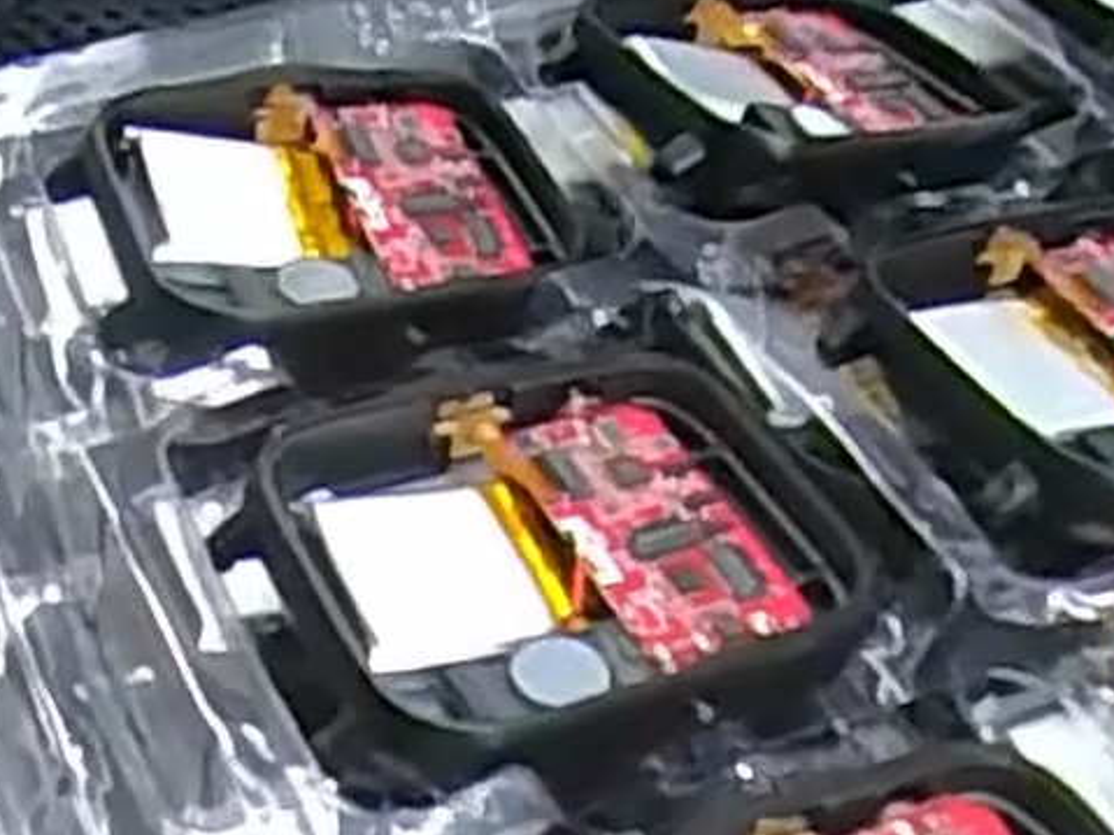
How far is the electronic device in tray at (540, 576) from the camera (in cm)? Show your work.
Edge pixels: (210, 560), (871, 560)
True size ≈ 5.2 cm
Size in pixels = 871 - 210 = 661 px
Focal length ≈ 1840 px
Distance = focal length × true size / size in pixels = 1840 × 5.2 / 661 = 14.5 cm
